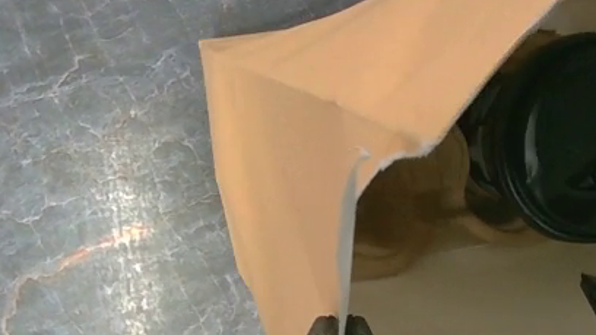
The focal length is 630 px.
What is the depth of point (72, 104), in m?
0.338
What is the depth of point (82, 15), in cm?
33.2
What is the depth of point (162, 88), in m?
0.345
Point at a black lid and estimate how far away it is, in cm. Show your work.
Position in the image: (560, 104)
Endpoints: (566, 37), (573, 240)
Apparent size = sqrt((573 - 566)^2 + (240 - 37)^2) = 203 px
Actual size: about 8.6 cm
Distance = focal length * actual size / apparent size = 630 * 8.6 / 203 = 26.7 cm
